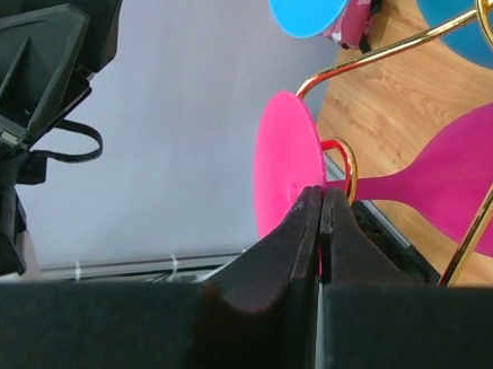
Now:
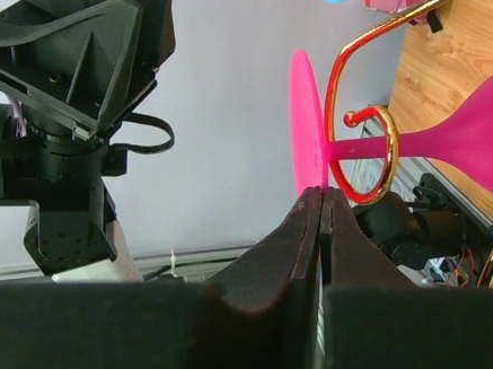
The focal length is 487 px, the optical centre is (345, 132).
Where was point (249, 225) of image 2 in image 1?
[164, 239]
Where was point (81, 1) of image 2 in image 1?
[20, 1]
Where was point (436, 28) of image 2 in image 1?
[367, 55]
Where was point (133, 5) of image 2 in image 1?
[80, 14]
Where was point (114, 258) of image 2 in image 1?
[22, 272]
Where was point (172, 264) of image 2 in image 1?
[76, 277]
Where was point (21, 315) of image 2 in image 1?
on the gripper
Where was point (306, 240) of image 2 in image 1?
on the gripper
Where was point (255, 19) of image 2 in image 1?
[187, 29]
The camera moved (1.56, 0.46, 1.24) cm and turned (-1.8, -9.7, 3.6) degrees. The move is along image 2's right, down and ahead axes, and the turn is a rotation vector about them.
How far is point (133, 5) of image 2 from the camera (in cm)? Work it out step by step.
In image 1: (80, 14)
Lens distortion: small
Corrected for the turn = (80, 14) rotated by (1.8, 9.7, -3.6) degrees = (171, 20)
Parallax in x = 171 - 133 = 38 px
Pixels from centre = 171 - 345 = -174 px
Depth = (focal length * move right - pixels from centre * move ahead) / parallax = (487 * 1.56 - (-174) * 1.24) / 38 = (759.72 - (-215.76)) / 38 = 975.48 / 38 = 25.7 cm
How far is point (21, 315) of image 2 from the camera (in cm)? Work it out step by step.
In image 1: it moves with the camera, so can't triangulate
Estimated depth ~ 3.2 cm
